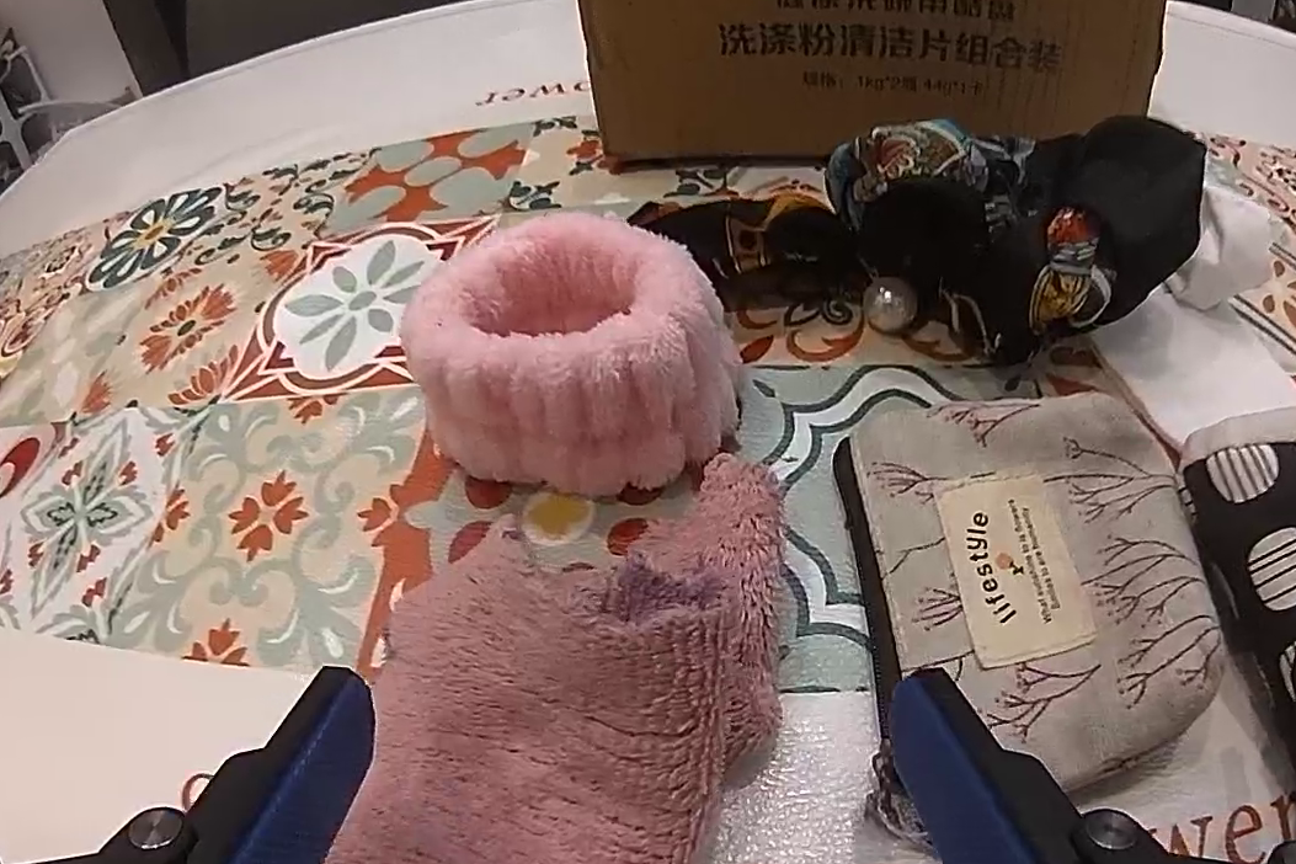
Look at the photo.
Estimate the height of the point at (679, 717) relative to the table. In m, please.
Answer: approximately 0.040 m
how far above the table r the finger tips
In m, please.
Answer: approximately 0.032 m
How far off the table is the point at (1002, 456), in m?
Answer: approximately 0.016 m
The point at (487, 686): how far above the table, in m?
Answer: approximately 0.037 m
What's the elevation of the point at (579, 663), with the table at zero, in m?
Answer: approximately 0.045 m
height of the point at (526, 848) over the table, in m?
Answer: approximately 0.028 m
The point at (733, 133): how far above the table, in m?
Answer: approximately 0.018 m
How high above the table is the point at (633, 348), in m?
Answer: approximately 0.048 m
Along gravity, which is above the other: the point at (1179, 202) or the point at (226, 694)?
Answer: the point at (1179, 202)
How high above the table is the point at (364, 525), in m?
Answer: approximately 0.000 m
